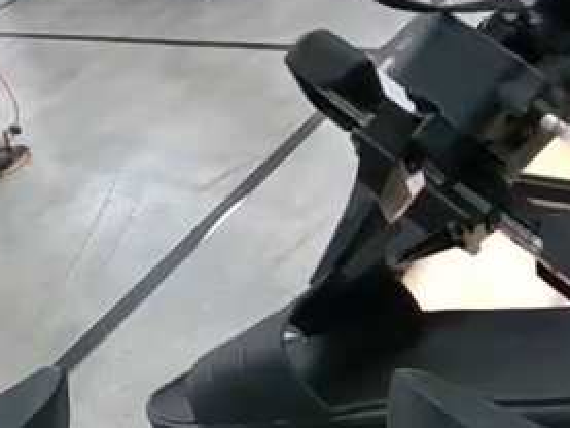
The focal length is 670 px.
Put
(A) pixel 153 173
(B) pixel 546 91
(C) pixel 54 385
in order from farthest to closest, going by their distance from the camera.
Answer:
(A) pixel 153 173
(B) pixel 546 91
(C) pixel 54 385

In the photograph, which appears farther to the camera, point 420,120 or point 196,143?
point 196,143

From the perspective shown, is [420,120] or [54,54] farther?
[54,54]

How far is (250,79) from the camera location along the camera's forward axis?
126.86 inches

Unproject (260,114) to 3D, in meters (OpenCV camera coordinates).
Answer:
(-0.118, -0.422, 2.921)

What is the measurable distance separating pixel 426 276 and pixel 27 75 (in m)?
3.667

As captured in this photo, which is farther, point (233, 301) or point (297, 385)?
point (233, 301)

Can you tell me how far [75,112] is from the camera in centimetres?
330.8

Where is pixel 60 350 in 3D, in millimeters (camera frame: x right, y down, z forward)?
(-681, 414, 1926)

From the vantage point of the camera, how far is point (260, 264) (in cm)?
211.9

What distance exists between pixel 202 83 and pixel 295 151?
87.7 cm

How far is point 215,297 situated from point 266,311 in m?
0.182

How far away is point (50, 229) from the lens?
8.125 feet

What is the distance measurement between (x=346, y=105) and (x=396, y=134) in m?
0.037

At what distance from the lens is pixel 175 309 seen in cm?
200.2

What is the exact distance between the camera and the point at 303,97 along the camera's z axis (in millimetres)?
2966

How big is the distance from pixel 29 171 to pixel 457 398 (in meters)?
3.029

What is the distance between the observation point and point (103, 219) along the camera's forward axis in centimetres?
248.0

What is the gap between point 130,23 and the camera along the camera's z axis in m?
4.224

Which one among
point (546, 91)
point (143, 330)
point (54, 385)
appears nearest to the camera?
point (54, 385)

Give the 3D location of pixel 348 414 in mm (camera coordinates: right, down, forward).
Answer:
(29, 95, 316)

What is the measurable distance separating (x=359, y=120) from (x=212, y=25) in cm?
372.1

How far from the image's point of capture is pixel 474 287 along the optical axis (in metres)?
0.700
